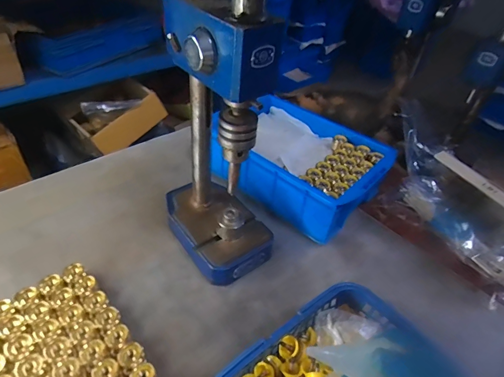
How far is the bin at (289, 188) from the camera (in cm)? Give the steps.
Opposite edges: (216, 114), (365, 201)
Actual span ≈ 37.1 cm
Span in the image = √((365 − 216)² + (201 − 114)²) = 173 px
Focal length ≈ 340 px
Depth = focal length × actual span / span in the image = 340 × 37.1 / 173 = 72.9 cm
